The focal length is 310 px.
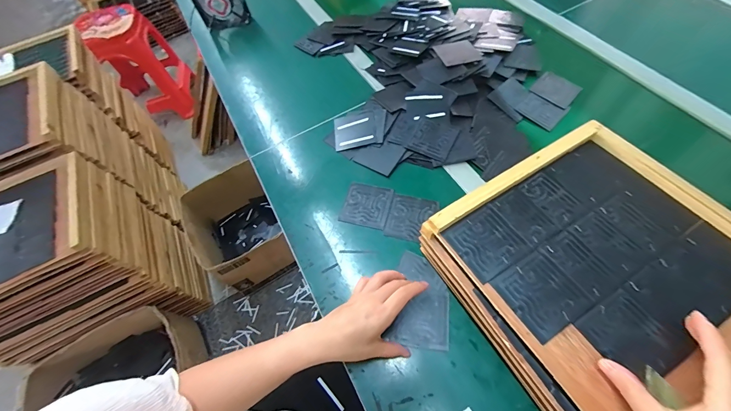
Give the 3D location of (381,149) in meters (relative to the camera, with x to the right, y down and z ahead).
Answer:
(0.029, -0.106, 0.584)

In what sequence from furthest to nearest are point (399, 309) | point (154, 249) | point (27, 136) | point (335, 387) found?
point (154, 249) > point (27, 136) > point (335, 387) > point (399, 309)

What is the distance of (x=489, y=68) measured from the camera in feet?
2.026

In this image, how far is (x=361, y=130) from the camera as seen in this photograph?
1.987ft

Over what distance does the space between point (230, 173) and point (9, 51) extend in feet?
2.786

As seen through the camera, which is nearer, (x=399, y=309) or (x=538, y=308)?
(x=538, y=308)

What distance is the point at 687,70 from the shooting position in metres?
1.641

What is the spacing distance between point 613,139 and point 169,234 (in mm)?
1255

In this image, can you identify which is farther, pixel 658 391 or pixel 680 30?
pixel 680 30

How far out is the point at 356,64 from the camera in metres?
0.711

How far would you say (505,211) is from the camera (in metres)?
0.404

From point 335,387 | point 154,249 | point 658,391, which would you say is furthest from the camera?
point 154,249

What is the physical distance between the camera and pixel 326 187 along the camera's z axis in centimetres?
56.5

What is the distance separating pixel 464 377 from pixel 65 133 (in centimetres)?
108.3

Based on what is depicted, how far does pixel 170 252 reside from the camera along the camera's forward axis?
40.94 inches

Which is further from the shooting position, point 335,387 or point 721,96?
point 721,96

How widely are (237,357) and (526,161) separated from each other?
18.07 inches

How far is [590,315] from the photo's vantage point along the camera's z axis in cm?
33.5

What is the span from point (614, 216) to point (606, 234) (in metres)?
0.033

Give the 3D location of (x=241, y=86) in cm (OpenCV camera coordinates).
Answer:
(-29.0, -27.9, 72.8)

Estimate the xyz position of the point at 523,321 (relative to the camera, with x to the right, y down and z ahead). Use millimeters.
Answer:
(172, 127, 339)

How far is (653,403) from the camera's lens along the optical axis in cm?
26.4

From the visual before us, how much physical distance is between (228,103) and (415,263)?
57.0cm
